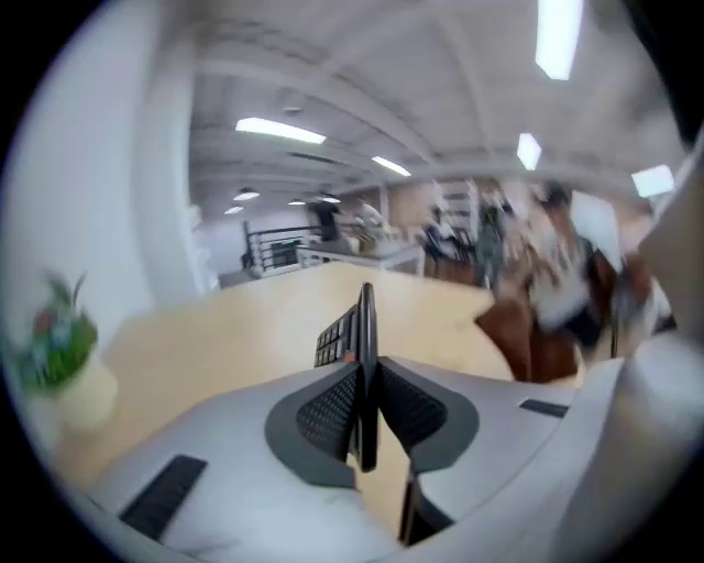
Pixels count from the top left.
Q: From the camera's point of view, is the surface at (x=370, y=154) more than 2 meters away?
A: yes
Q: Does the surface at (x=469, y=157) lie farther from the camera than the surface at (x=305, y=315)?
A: yes
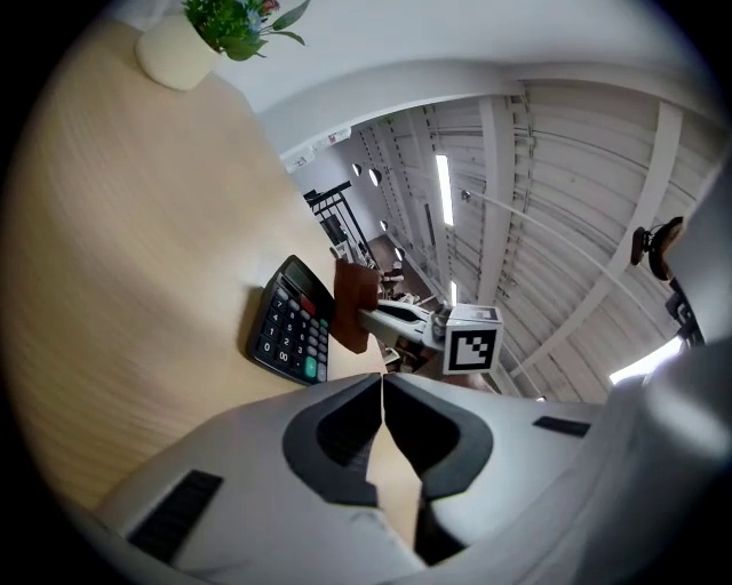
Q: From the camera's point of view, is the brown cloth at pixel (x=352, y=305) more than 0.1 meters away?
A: yes
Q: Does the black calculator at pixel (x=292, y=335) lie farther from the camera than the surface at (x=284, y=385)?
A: yes
